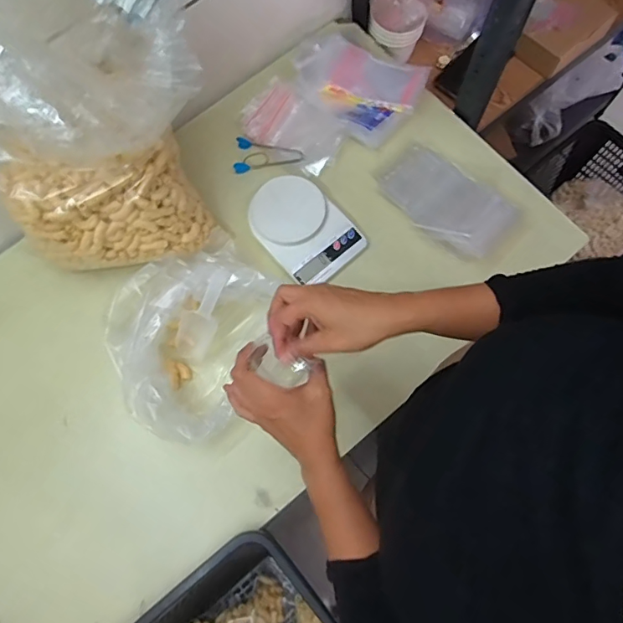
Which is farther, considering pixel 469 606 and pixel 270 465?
pixel 270 465

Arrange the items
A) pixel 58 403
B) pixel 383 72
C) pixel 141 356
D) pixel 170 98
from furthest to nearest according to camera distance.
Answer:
pixel 383 72, pixel 58 403, pixel 141 356, pixel 170 98

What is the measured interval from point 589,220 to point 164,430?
124.4cm

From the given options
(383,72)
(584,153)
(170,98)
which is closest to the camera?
(170,98)

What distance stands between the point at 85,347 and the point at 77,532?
0.886ft

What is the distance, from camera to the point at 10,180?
618 mm

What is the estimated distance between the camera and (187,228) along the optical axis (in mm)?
717

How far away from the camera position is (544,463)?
0.275m

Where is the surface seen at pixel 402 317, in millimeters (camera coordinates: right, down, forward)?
(84, 6, 440)

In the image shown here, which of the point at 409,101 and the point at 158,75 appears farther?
the point at 409,101

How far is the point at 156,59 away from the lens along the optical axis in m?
0.540

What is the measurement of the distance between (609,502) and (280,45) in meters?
0.899

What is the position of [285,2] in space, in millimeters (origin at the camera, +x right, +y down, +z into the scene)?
(-45, -531, 820)

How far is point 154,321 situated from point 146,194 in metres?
0.171

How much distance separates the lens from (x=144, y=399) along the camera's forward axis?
62.6cm

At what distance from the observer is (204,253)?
2.394ft

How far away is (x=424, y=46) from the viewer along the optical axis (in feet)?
3.192

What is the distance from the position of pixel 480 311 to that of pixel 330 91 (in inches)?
21.00

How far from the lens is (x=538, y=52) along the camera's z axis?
0.899 metres

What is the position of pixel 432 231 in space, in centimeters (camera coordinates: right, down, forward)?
(18.7, -12.3, 73.8)

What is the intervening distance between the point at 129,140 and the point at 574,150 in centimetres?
127.0

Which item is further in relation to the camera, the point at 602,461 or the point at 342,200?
the point at 342,200

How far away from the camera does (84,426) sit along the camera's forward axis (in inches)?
28.31
